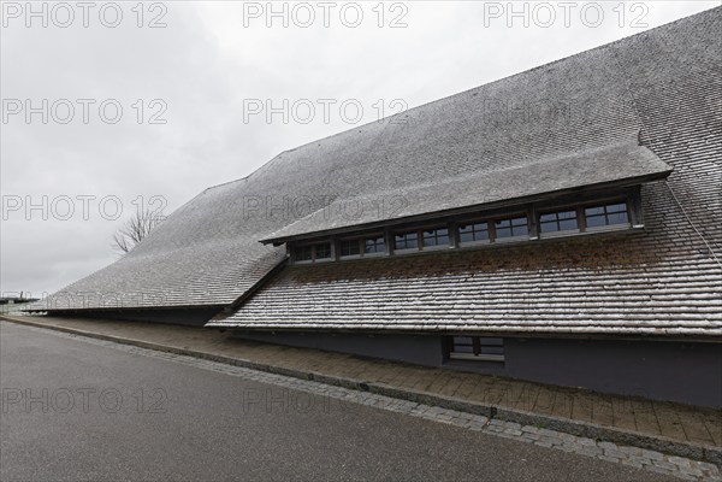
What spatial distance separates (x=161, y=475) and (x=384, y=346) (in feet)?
18.6

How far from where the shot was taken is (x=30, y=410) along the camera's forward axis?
7668mm

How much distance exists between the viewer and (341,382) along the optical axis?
8250 mm

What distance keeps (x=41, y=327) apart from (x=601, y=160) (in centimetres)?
2555

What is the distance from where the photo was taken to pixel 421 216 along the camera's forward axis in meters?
10.1

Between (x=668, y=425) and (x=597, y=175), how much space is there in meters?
5.16

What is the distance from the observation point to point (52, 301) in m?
22.0

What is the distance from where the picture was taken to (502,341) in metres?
8.34

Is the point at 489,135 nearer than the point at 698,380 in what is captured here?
No

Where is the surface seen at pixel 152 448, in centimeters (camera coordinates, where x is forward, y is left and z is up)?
(581, 333, -331)

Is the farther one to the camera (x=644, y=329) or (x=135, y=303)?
(x=135, y=303)

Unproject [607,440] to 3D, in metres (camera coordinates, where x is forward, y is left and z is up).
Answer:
(5.41, -3.66, -2.96)

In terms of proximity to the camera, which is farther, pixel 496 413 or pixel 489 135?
pixel 489 135

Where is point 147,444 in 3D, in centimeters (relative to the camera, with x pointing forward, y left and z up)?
(597, 350, -332)

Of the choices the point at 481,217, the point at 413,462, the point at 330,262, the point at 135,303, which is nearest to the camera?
the point at 413,462

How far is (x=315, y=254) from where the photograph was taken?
1330 cm

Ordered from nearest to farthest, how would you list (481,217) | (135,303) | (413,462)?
1. (413,462)
2. (481,217)
3. (135,303)

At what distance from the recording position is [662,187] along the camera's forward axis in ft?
28.5

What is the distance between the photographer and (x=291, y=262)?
1383 cm

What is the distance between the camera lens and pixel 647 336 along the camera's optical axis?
606 cm

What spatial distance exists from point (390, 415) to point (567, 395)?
3.30m

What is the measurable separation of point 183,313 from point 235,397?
990 cm

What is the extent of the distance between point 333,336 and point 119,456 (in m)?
5.81
